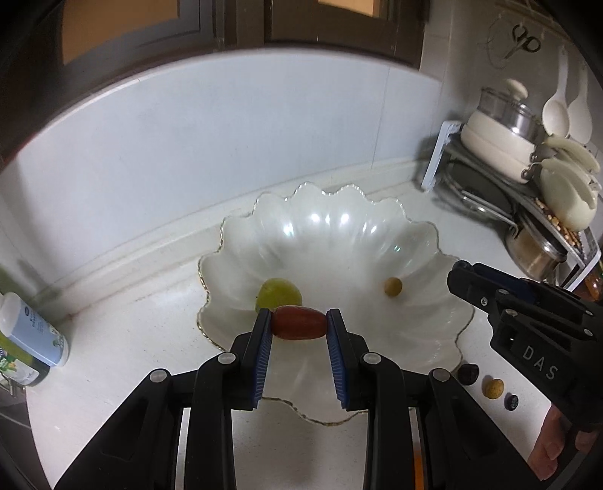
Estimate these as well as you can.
Between the surface at column 423, row 383 and the surface at column 303, row 352, which is at greater depth?
the surface at column 303, row 352
the depth at the surface at column 214, row 114?
about 20.5 centimeters
What's the distance from my viewpoint to the surface at column 227, row 269?
about 24.2 centimeters
Give me the range from the camera to the surface at column 182, row 219.
about 27.5 centimeters
Depth reading at the surface at column 368, row 294?
about 27.0 centimeters
Work out how far the surface at column 478, row 181 is from the camera's viewpoint.
about 42.3 centimeters
How far do you reckon the surface at column 303, row 352 is from the surface at column 423, row 383?
about 17.0 centimeters
